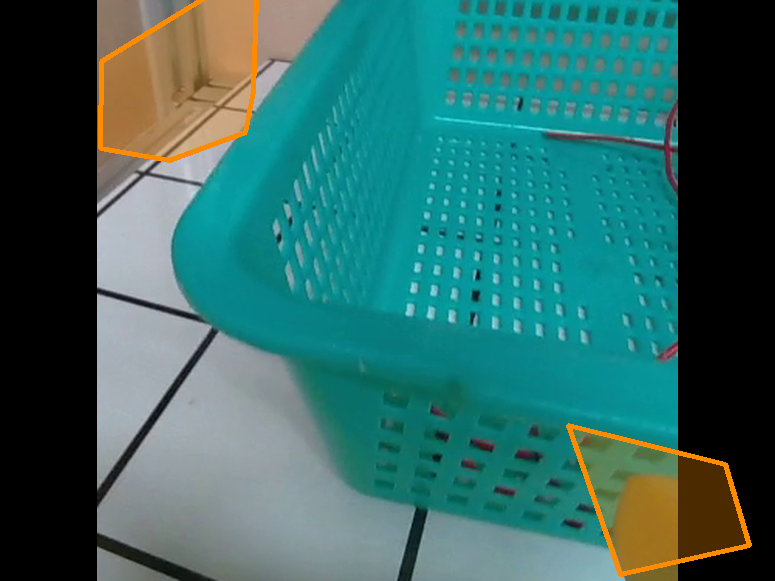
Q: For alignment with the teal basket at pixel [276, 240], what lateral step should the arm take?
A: Left 0.9 centimeters.
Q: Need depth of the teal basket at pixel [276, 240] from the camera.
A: About 15.7 centimeters.
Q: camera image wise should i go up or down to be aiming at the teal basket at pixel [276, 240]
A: Up.
